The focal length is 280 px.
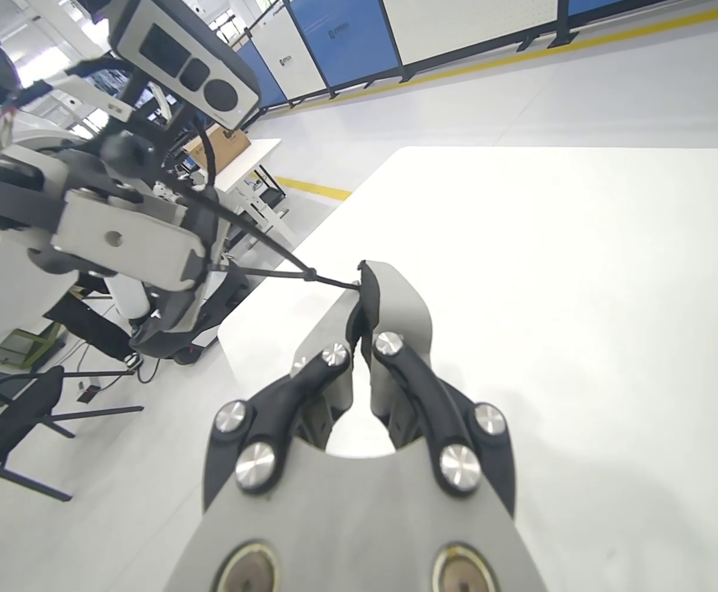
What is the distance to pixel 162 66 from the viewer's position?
0.134 metres

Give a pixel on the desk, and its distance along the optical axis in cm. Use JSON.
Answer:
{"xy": [545, 251], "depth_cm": 30.5}

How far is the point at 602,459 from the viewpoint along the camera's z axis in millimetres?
197

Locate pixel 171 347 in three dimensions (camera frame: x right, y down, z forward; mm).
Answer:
(-1065, 288, 1562)

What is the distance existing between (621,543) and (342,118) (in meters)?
3.375

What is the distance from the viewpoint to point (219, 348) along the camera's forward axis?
1690 mm

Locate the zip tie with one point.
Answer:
(330,281)

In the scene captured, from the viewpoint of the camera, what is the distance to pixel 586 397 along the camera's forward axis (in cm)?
21.9

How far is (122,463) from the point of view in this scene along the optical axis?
60.74 inches

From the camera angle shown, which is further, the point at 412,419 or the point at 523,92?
the point at 523,92

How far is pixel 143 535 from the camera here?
121.4cm

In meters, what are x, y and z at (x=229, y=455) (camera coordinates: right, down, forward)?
(-0.030, 0.037, 0.064)

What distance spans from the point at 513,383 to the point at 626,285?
145 millimetres

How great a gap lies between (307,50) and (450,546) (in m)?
4.276

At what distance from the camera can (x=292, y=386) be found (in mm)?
76

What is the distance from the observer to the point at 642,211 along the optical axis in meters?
0.276

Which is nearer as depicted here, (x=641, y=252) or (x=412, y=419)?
(x=412, y=419)

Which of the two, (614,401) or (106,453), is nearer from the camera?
(614,401)

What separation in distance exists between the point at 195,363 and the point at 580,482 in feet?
6.444
